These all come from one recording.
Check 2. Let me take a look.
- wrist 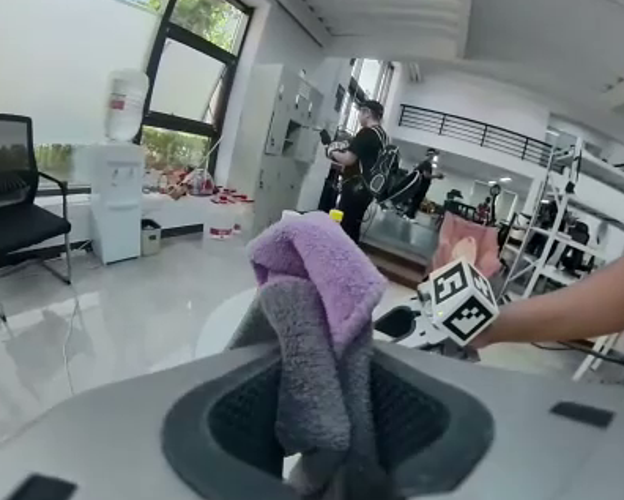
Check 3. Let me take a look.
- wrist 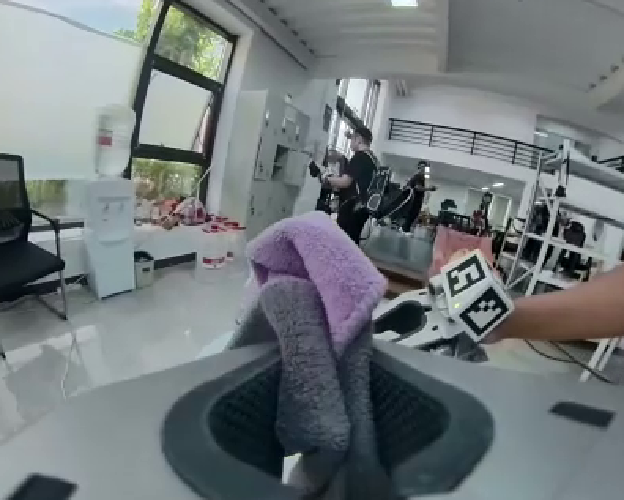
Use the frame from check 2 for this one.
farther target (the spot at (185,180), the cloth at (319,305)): The spot at (185,180).
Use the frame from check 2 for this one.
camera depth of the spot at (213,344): 38 cm.
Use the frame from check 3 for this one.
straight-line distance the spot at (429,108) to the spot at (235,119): 713 cm.
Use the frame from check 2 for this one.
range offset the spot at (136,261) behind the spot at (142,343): 56 cm.
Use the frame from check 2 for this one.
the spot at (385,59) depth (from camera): 250 cm.
